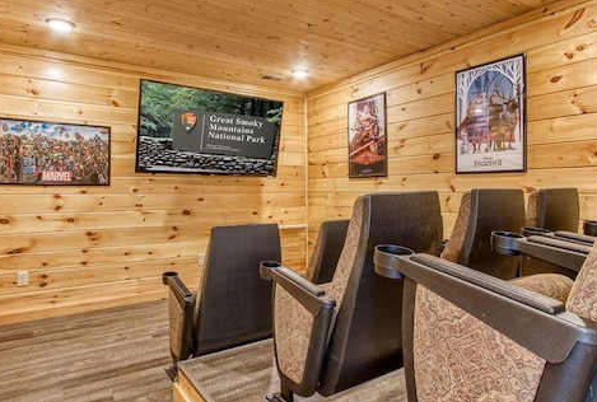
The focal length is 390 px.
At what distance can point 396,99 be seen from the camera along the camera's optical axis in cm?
372

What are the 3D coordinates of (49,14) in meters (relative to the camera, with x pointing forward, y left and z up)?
(2.75, 1.74, 1.31)

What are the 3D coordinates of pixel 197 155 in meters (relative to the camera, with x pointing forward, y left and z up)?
(4.13, 1.05, 0.48)

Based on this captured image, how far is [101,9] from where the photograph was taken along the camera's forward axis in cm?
266

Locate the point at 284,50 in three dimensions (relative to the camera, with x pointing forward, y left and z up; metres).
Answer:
(3.46, 0.12, 1.35)

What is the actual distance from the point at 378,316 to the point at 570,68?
7.18 ft

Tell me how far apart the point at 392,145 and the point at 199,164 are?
2004 mm

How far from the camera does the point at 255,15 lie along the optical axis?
277cm

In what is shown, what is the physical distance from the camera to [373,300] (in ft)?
4.64

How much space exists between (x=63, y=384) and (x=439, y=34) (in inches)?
141

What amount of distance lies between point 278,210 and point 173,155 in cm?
142

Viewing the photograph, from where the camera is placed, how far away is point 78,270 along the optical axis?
3.72m

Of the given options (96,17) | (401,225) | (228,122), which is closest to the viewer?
(401,225)

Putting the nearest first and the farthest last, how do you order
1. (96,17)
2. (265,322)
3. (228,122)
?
(265,322), (96,17), (228,122)

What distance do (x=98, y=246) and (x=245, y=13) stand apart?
2.55 metres

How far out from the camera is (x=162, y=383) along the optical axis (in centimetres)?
239

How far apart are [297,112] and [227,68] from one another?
122 cm

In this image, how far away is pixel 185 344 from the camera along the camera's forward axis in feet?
6.96

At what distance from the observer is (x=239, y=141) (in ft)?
14.2

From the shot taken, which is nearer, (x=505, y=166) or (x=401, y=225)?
(x=401, y=225)

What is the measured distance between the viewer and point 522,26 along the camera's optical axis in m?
2.72

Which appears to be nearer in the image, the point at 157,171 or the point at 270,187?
the point at 157,171

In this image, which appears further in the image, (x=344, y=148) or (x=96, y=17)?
(x=344, y=148)
